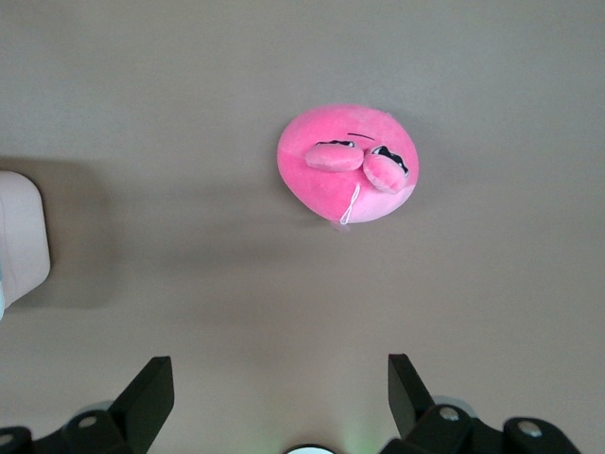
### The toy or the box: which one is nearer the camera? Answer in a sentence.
The nearer to the camera, of the toy and the box, is the toy.

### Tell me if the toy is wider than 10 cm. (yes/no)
Yes

